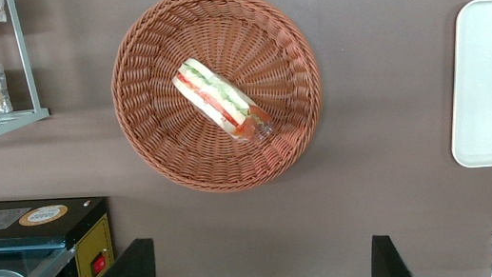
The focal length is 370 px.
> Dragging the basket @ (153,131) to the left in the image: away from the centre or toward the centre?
away from the centre
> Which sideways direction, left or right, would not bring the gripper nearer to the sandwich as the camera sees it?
right
